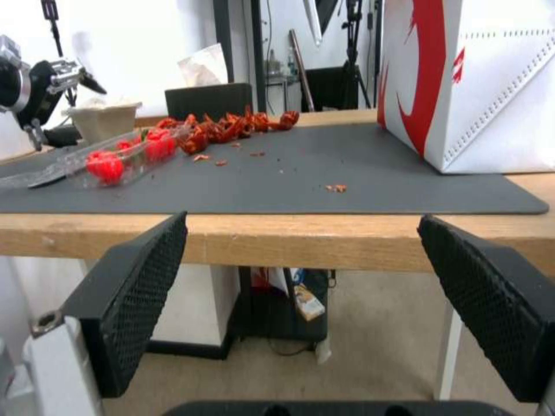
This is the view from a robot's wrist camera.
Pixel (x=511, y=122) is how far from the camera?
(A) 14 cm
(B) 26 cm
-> B
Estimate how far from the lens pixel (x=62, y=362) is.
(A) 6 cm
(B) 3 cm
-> A
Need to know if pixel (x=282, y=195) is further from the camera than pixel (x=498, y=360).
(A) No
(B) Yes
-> B
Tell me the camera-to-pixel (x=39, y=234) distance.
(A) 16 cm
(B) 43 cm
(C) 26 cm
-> C
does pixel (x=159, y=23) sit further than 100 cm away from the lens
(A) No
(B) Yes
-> A
